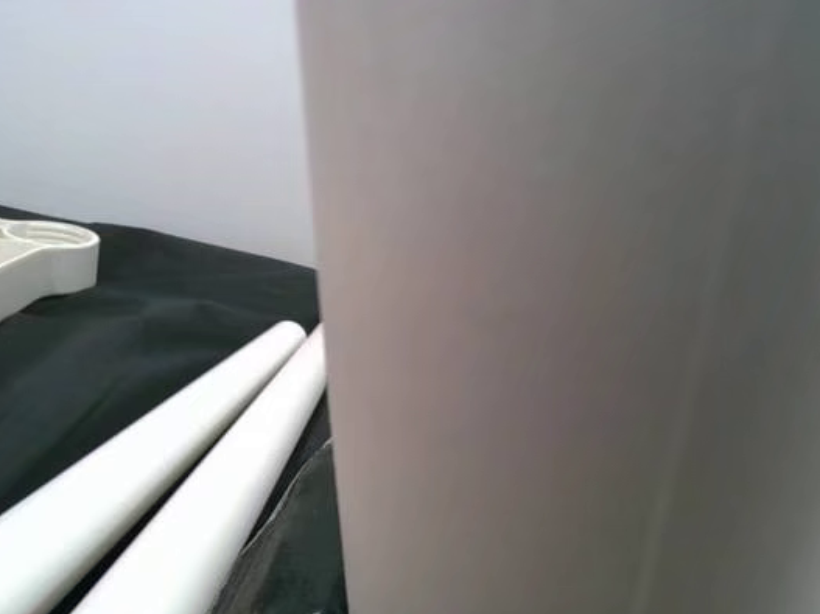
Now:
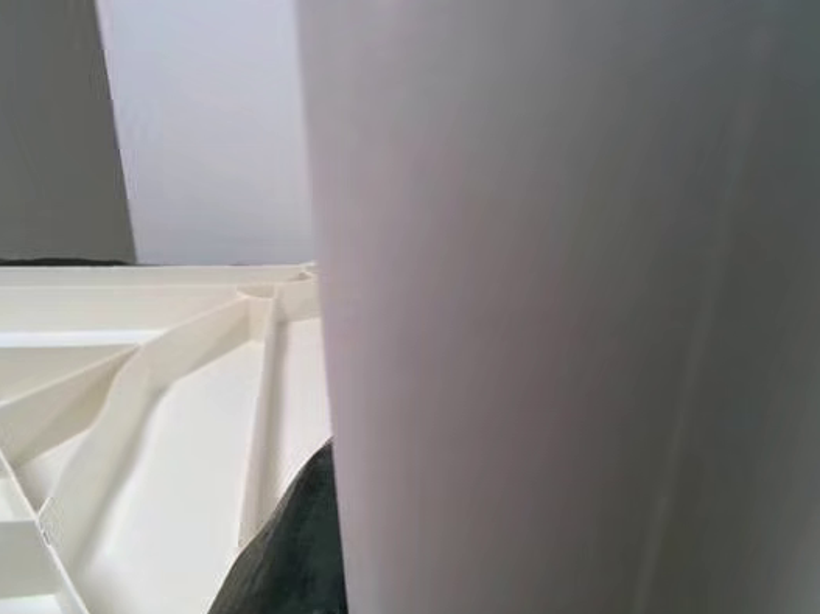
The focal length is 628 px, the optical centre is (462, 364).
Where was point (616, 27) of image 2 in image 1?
out of view
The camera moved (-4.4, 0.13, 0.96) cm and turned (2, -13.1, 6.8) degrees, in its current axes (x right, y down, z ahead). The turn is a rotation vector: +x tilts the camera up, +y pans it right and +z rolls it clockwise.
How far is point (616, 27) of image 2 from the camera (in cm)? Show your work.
In image 1: out of view, so can't triangulate
Estimated depth ≈ 3.7 cm
